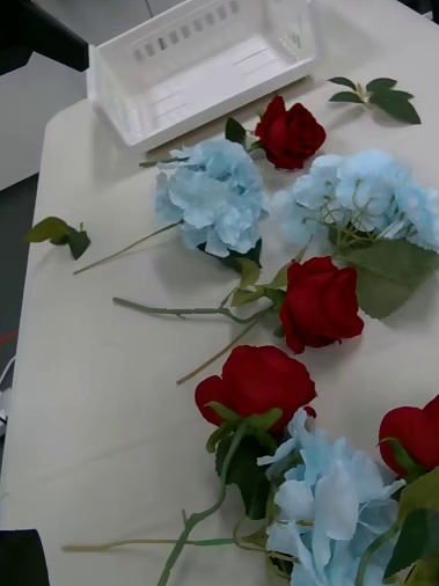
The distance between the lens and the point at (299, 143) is 58.6 cm.
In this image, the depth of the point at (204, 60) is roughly 90.8 cm.
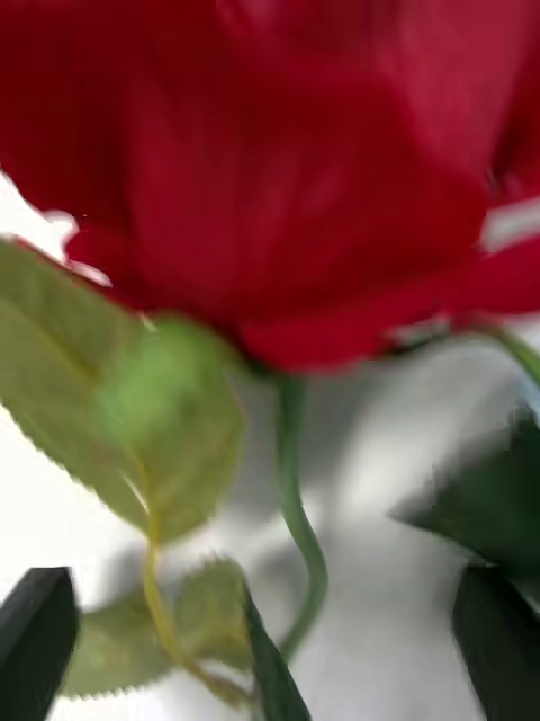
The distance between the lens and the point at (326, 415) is 11.0 cm.
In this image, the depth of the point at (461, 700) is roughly 10.6 cm.
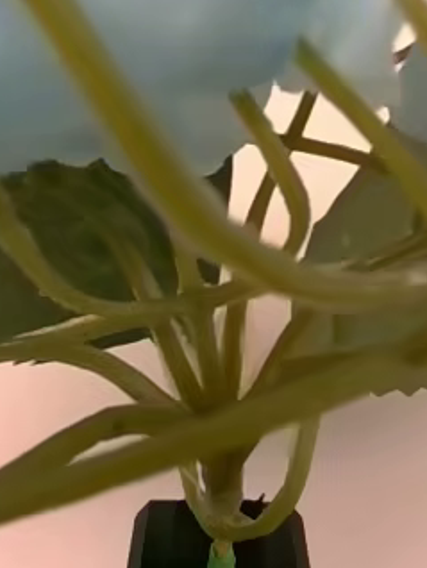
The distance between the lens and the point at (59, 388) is 35.0 cm.
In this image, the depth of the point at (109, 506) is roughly 36.2 cm.
